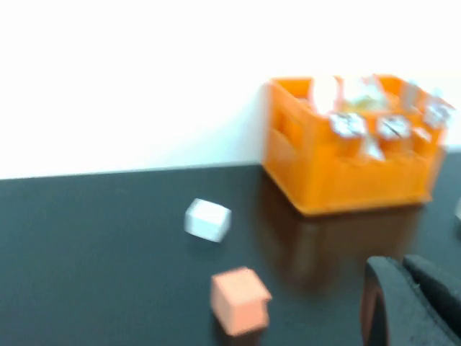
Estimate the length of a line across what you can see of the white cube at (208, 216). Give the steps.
Actual span ≈ 4.2 cm
Endpoints: (201, 237), (213, 203)
Span in the image = √((213 − 201)² + (237 − 203)²) = 36 px
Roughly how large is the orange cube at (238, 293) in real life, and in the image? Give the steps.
Actual span ≈ 5.5 cm
Endpoints: (232, 270), (250, 330)
Span in the image = √((250 − 232)² + (330 − 270)²) = 63 px
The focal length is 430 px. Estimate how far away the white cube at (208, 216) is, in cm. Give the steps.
Distance from the camera = focal length × actual span / span in the image = 430 × 4.2 / 36 = 50.2 cm
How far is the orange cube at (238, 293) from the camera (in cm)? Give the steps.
Distance from the camera = focal length × actual span / span in the image = 430 × 5.5 / 63 = 37.5 cm
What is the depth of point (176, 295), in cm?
42.6
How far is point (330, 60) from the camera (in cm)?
63.1
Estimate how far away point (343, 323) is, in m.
0.41
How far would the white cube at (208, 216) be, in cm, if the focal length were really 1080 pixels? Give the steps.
Distance from the camera = focal length × actual span / span in the image = 1080 × 4.2 / 36 = 126.0 cm
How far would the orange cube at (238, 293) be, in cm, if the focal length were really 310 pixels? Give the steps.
Distance from the camera = focal length × actual span / span in the image = 310 × 5.5 / 63 = 27.1 cm
